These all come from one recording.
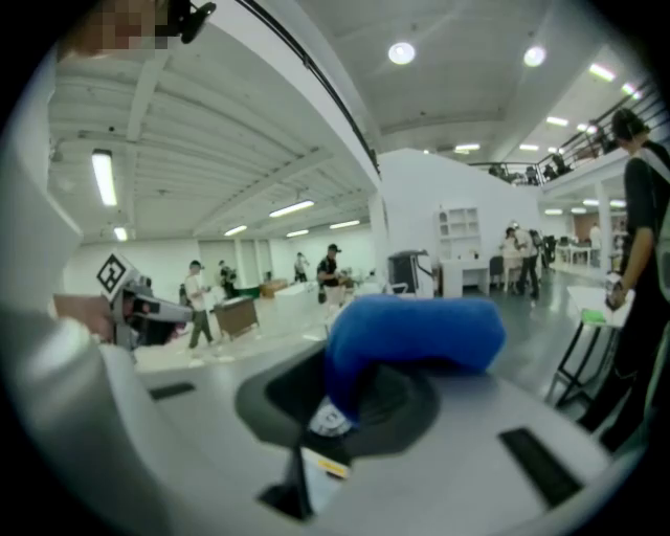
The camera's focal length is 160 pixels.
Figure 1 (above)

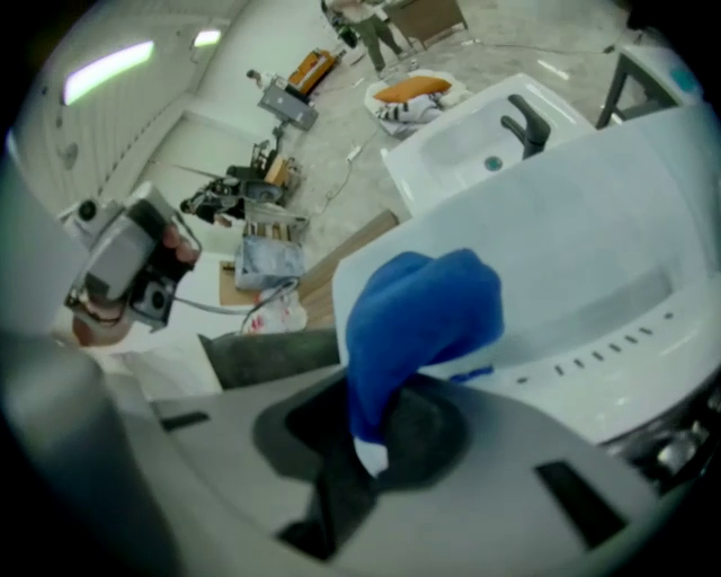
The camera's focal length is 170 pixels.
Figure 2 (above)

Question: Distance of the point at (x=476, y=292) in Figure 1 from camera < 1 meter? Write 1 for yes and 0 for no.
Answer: 0

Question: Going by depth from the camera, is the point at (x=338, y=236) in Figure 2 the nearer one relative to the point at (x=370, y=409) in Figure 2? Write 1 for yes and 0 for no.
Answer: 0

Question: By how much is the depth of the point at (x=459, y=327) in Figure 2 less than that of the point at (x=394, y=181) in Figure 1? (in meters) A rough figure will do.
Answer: 3.4

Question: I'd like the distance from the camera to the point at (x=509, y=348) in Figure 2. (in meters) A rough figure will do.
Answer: 0.1

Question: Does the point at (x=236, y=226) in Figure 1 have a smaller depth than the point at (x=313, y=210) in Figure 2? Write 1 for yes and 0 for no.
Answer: 0

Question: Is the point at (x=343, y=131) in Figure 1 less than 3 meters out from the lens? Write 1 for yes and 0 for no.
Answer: 1

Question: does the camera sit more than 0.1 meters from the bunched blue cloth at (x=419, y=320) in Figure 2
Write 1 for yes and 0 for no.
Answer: 0

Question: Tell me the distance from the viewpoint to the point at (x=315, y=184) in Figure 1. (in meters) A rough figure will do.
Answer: 2.9

